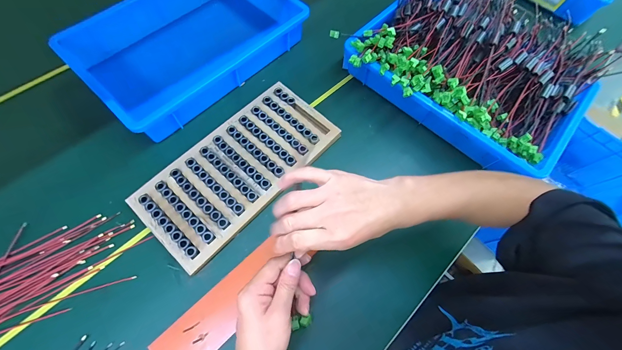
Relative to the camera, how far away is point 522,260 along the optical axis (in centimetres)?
32.4

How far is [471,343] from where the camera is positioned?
27.7 centimetres

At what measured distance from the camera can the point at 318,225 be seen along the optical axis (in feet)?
0.885

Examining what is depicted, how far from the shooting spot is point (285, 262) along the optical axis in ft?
1.063

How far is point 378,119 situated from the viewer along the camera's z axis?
1.762 feet

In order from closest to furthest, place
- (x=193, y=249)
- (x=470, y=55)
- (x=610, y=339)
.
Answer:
(x=610, y=339) → (x=193, y=249) → (x=470, y=55)

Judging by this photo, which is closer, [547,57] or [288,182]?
[288,182]

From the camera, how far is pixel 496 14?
49.5 cm

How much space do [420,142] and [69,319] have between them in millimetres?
654

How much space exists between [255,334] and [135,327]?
232mm

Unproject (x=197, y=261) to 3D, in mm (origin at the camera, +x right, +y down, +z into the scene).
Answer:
(-175, 134, 404)

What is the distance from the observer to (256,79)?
59.8cm

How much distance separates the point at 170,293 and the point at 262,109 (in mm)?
348

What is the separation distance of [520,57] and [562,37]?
9.5 centimetres

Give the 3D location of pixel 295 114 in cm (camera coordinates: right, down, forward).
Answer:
(-3.0, -11.7, 51.2)

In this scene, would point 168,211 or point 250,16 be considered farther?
point 250,16

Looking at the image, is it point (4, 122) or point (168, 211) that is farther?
point (4, 122)

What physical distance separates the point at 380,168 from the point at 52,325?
589mm

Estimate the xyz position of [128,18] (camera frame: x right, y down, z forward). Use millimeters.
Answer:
(-390, -335, 559)

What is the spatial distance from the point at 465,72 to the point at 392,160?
21.0 cm

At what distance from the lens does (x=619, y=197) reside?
823 mm

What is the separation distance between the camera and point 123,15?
0.551 m

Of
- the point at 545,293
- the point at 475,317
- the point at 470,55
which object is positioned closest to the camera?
the point at 545,293
